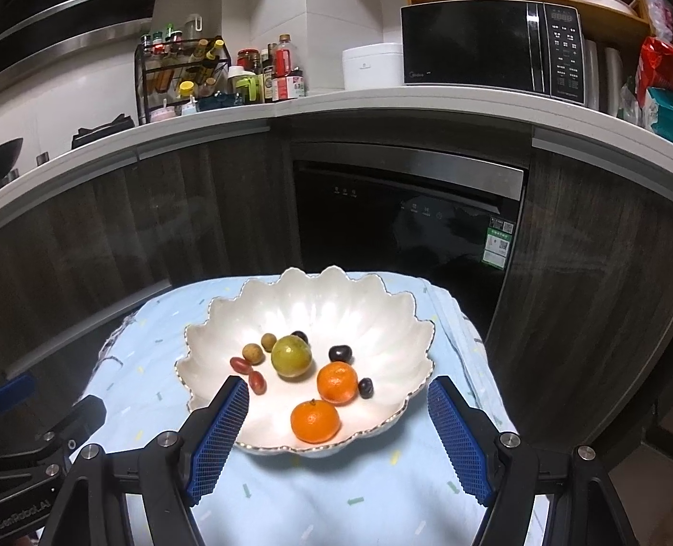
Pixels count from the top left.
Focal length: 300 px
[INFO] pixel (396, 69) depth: 66.2 centimetres.
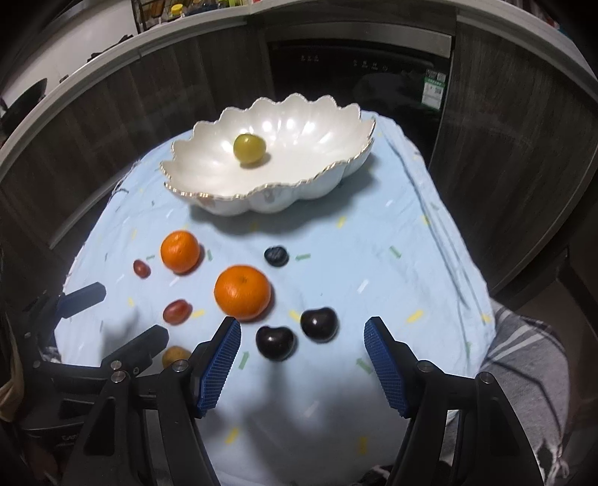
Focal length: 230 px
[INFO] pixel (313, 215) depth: 25.1 centimetres.
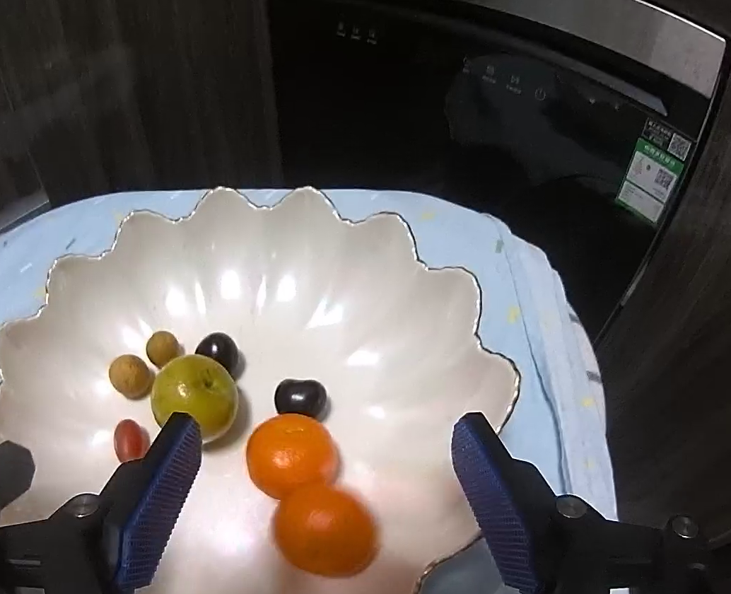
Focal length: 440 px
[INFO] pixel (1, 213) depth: 46.6 centimetres.
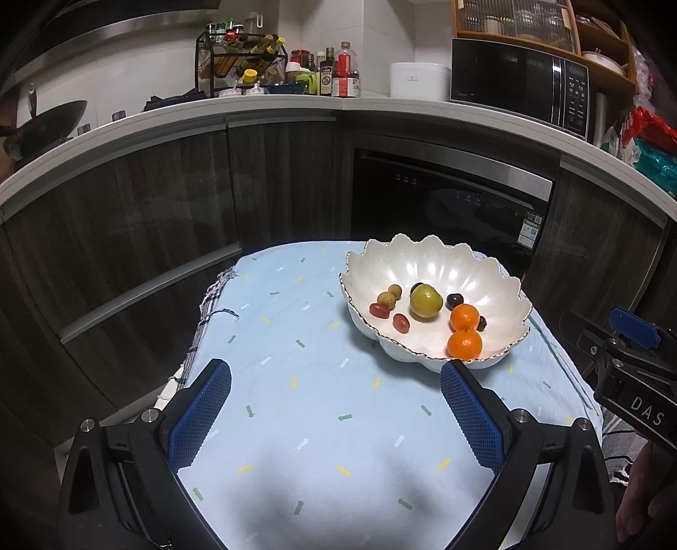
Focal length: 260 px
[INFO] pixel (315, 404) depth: 26.2 centimetres.
